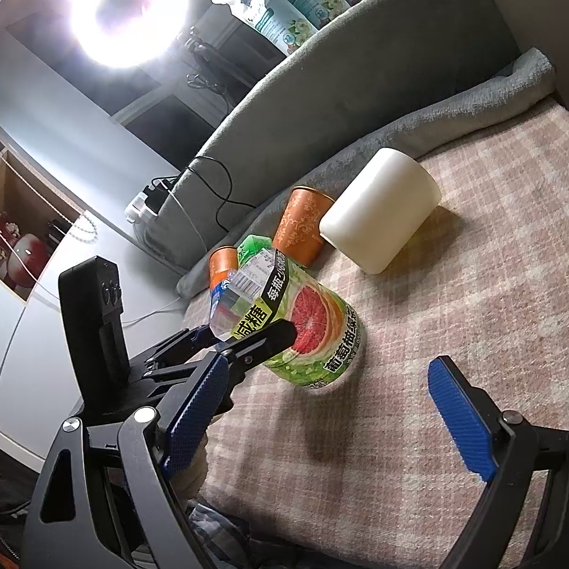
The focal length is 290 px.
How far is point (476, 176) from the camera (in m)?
0.233
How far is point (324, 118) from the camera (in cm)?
34.4
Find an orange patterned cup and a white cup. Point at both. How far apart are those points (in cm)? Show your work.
Orange patterned cup: at (297, 237), depth ≈ 32.5 cm
White cup: at (387, 201), depth ≈ 21.5 cm
Difference in the image plane ≈ 8.2 cm
Depth difference = 32.5 - 21.5 = 11.0 cm
Distance = √(difference in the image plane² + depth difference²) = √(8.2² + 11.0²) = 13.7 cm
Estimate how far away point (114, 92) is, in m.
0.666
